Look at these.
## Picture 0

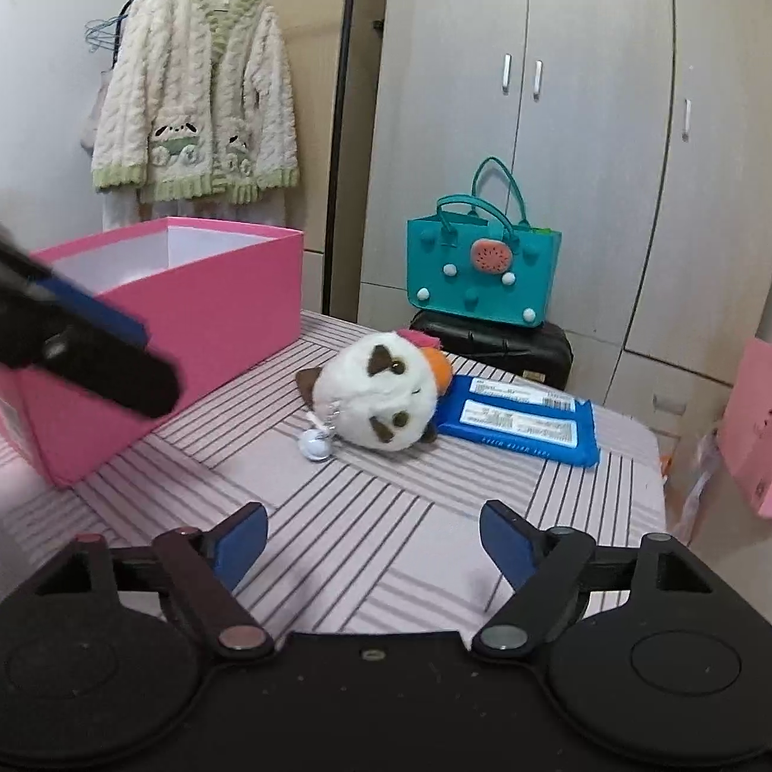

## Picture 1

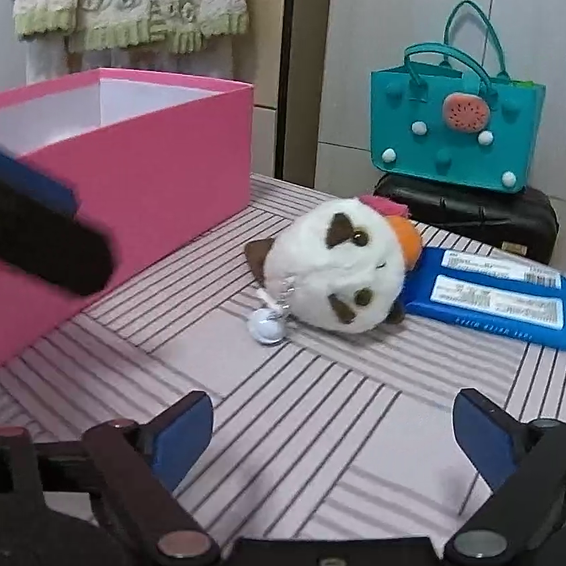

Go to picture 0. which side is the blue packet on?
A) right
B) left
A

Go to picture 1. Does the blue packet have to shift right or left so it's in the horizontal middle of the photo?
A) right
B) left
B

